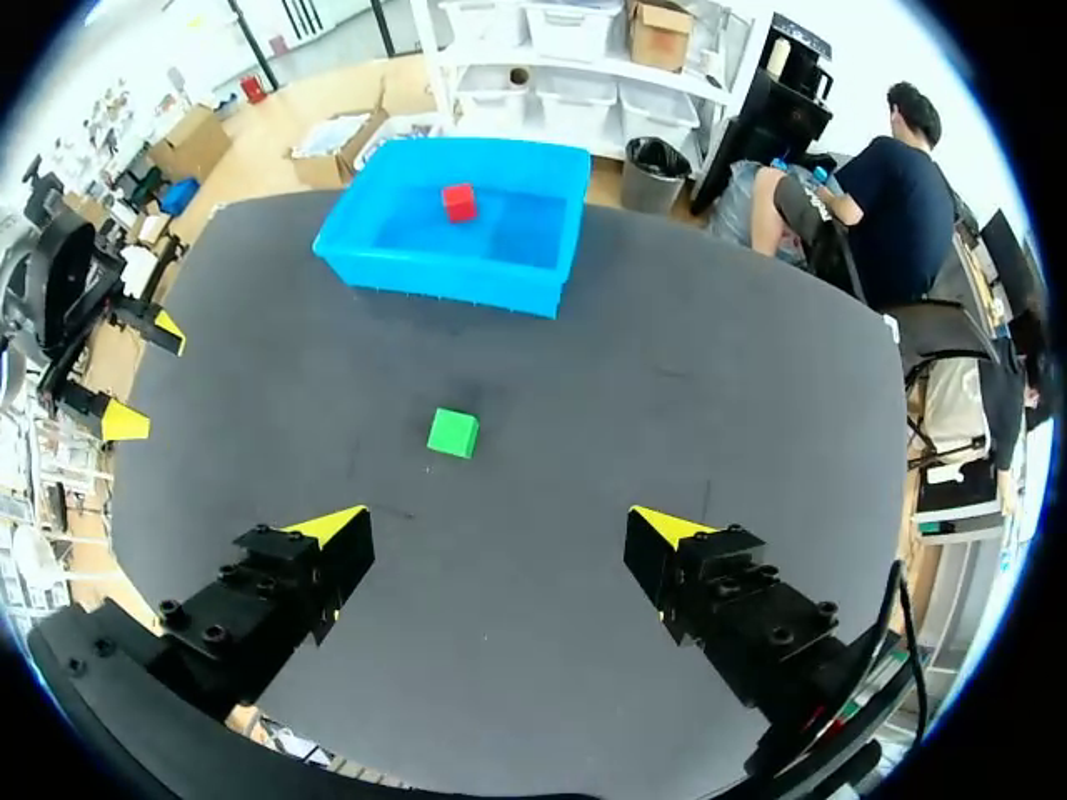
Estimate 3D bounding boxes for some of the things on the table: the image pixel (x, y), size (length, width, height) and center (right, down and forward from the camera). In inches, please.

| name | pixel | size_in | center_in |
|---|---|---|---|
| blue plastic bin | [389, 230] | [9.2, 7.0, 2.8] | [-2.8, -7.0, 11.5] |

